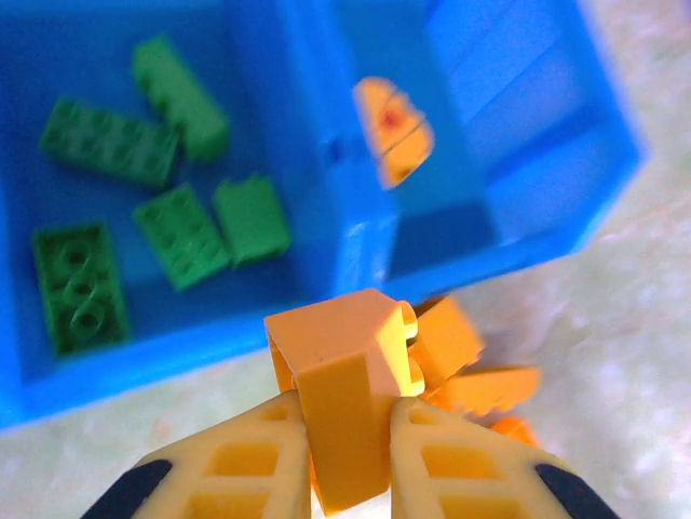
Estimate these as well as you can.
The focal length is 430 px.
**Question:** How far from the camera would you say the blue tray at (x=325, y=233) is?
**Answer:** By my estimate, the blue tray at (x=325, y=233) is 18.2 centimeters from the camera.

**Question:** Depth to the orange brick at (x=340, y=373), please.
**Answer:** In this image, the depth of the orange brick at (x=340, y=373) is roughly 7.7 centimeters.

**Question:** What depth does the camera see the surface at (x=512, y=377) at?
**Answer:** Looking through the camera, the surface at (x=512, y=377) is about 25.5 centimeters away.

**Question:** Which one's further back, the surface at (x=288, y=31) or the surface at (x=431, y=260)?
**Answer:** Of the surface at (x=288, y=31) and the surface at (x=431, y=260), the more distant from the viewpoint is the surface at (x=431, y=260).

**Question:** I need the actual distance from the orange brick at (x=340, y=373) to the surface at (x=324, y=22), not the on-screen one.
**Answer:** The Euclidean distance from the orange brick at (x=340, y=373) to the surface at (x=324, y=22) measures 15.3 centimeters.

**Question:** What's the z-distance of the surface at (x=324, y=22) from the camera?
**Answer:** The camera sees the surface at (x=324, y=22) at a depth of 17.4 centimeters.

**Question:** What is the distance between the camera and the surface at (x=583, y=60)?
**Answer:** The z-distance from the camera to the surface at (x=583, y=60) is 21.9 centimeters.

